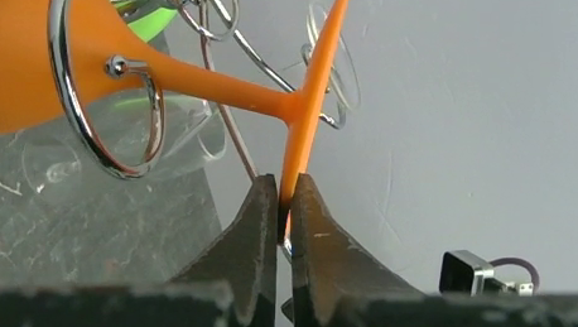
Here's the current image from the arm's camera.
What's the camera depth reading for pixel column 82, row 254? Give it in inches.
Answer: approx. 22 inches
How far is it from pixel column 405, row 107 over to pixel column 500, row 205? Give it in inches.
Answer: approx. 7 inches
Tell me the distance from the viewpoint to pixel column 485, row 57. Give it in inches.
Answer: approx. 28 inches
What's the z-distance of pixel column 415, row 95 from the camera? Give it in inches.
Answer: approx. 30 inches
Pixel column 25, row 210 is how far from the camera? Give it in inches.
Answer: approx. 20 inches
